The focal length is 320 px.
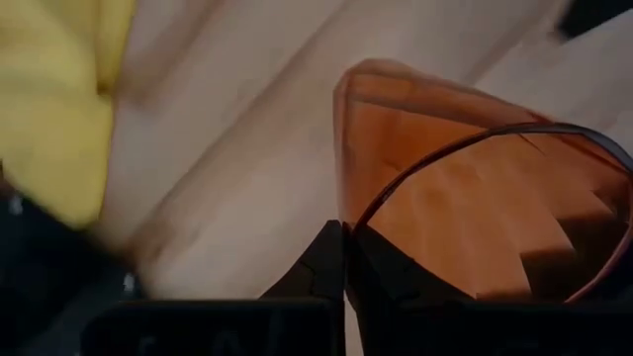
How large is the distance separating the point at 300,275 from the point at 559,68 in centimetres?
37.4

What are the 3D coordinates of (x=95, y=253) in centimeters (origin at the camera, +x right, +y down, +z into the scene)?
(-19.4, 6.2, 27.5)

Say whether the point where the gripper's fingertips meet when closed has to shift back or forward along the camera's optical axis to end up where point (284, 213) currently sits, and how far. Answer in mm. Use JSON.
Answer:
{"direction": "forward", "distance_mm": 200}

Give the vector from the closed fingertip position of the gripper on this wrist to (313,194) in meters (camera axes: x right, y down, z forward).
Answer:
(-0.016, -0.007, 0.200)

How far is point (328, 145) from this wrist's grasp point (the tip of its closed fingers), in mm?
200

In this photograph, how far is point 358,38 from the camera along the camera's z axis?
28.5 cm

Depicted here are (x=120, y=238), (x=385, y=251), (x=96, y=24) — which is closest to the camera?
(x=385, y=251)

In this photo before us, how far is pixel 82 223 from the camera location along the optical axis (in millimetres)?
282

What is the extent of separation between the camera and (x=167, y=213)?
0.29 meters

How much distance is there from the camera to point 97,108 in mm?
262

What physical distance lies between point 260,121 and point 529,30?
271mm

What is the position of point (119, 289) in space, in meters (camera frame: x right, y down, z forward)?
(-0.177, 0.095, 0.281)

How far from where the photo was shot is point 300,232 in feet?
1.04

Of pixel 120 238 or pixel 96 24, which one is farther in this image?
pixel 120 238

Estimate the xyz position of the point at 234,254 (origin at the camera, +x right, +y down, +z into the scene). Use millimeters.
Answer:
(-82, 71, 312)

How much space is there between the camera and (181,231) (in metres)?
0.30

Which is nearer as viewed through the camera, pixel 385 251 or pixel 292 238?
pixel 385 251

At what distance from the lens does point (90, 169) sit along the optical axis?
10.70 inches

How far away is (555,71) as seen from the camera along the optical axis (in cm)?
31.7

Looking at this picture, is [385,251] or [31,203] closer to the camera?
[385,251]

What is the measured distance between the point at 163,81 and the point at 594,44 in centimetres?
41.3

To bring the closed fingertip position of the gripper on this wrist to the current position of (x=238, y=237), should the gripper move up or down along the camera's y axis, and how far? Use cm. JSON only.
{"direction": "down", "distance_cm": 3.5}

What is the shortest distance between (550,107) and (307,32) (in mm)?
257

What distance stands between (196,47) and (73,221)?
18.3cm

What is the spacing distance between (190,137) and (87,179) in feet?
0.30

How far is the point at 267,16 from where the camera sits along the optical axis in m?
0.27

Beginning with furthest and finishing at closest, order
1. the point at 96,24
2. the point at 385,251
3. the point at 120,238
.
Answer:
the point at 120,238, the point at 96,24, the point at 385,251
